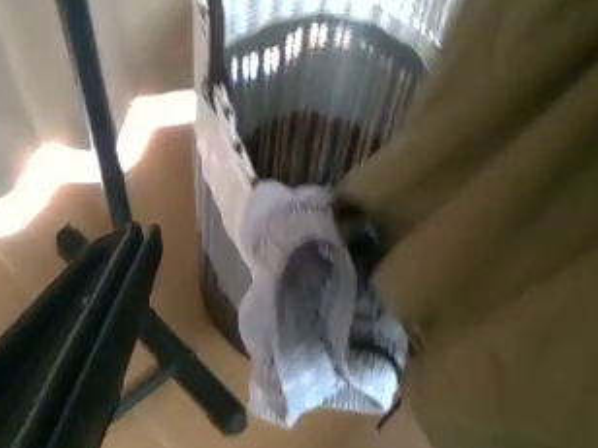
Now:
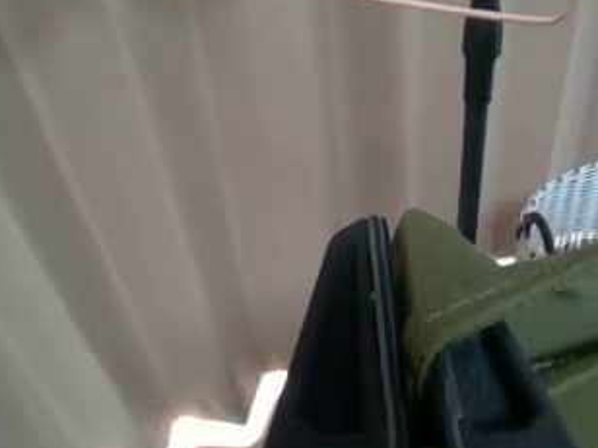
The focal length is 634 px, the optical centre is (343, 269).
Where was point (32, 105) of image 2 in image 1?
out of view
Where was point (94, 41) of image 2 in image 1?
out of view
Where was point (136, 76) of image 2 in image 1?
out of view
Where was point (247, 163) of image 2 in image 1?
out of view
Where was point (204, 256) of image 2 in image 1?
out of view
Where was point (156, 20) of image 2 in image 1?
out of view
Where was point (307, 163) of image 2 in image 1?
out of view
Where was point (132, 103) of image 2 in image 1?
out of view
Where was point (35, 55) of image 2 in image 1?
out of view
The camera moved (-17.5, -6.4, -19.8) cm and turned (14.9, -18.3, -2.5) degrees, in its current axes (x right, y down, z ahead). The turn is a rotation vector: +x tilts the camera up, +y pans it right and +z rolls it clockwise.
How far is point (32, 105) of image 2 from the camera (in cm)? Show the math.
In image 1: out of view, so can't triangulate
Depth by eye ≈ 66.7 cm
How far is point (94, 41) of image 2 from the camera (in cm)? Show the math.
In image 1: out of view, so can't triangulate
Depth by eye ≈ 66.4 cm
